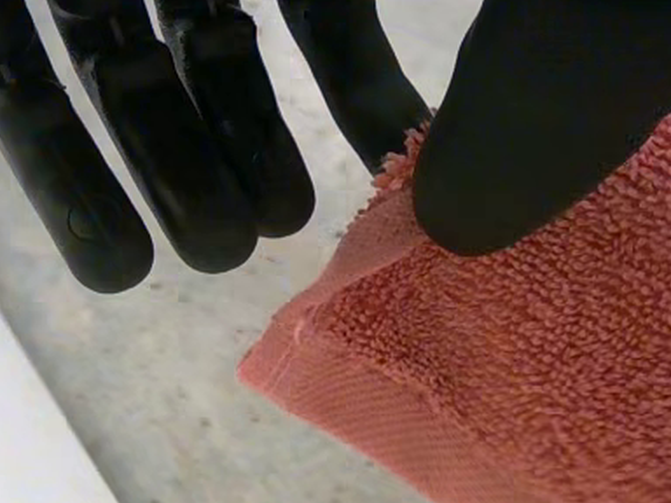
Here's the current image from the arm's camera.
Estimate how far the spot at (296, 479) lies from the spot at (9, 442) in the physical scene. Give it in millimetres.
215 mm
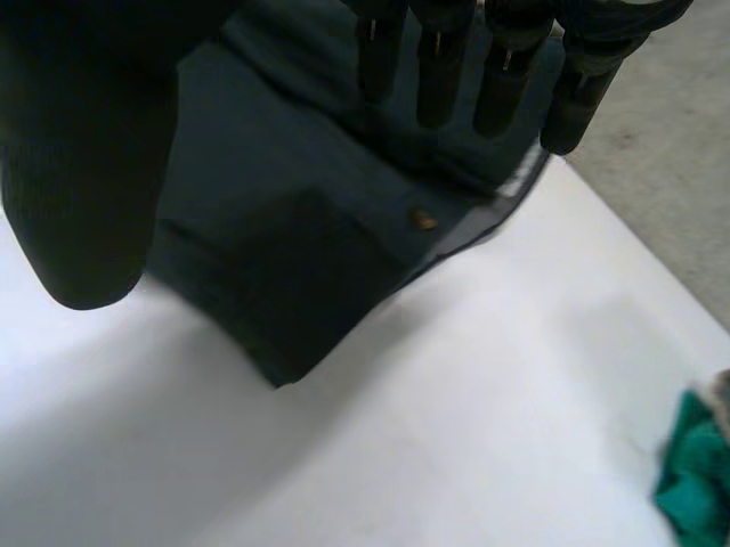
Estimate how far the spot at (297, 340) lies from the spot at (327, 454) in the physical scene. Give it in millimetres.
51 mm
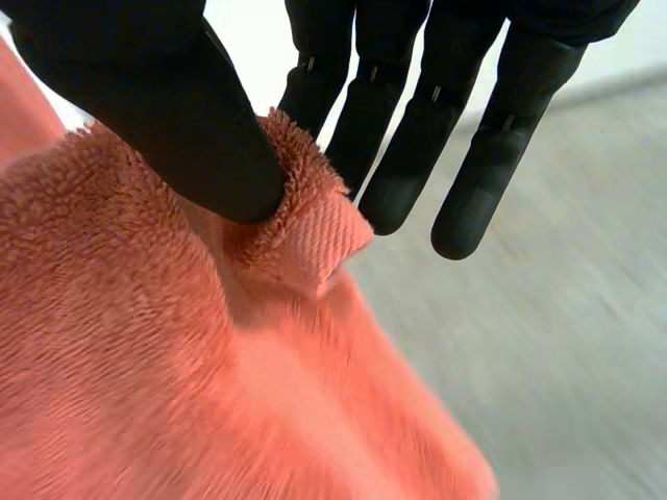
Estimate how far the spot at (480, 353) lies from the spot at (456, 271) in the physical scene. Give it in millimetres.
139 mm
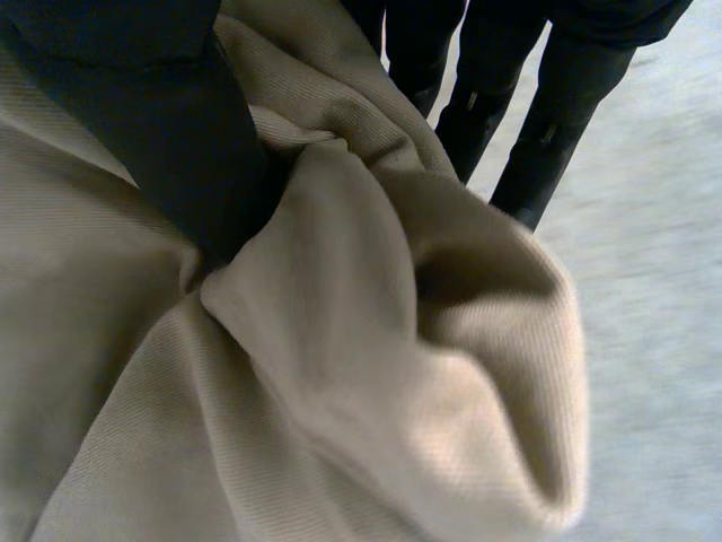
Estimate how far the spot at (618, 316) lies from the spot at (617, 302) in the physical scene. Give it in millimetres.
17 mm
